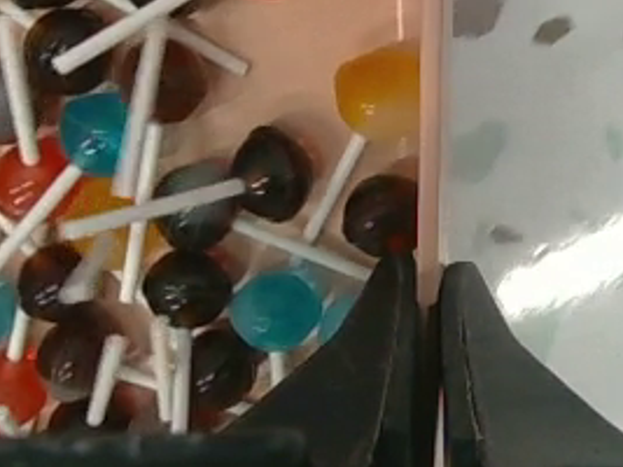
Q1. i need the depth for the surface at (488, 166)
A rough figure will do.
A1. 24 cm

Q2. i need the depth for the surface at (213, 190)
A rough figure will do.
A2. 15 cm

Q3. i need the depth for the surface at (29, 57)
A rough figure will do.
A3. 15 cm

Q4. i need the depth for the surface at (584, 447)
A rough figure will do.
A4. 8 cm

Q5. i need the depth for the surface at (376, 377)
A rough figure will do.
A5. 10 cm

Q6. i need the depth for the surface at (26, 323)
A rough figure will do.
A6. 17 cm

